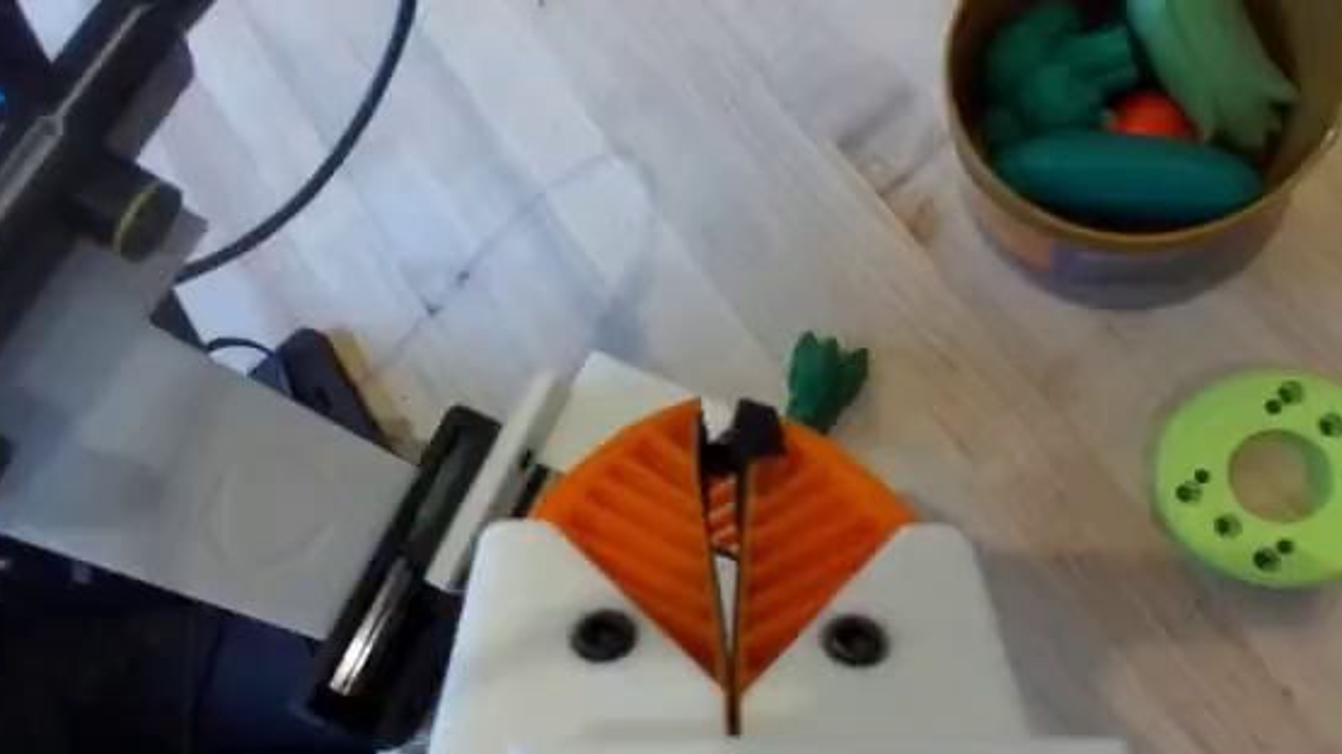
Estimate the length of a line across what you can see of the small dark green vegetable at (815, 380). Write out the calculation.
True size ≈ 3.5 cm
Endpoints: (789, 371), (857, 395)
Apparent size = √((857 - 789)² + (395 - 371)²) = 72 px
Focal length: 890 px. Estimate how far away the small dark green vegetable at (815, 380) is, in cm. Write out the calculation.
Distance = focal length · true size / apparent size = 890 · 3.5 / 72 = 43.3 cm
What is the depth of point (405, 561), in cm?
25.3
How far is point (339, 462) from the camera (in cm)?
24.8
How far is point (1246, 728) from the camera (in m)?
0.365
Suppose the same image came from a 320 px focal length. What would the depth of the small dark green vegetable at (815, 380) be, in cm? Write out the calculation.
Distance = focal length · true size / apparent size = 320 · 3.5 / 72 = 15.6 cm
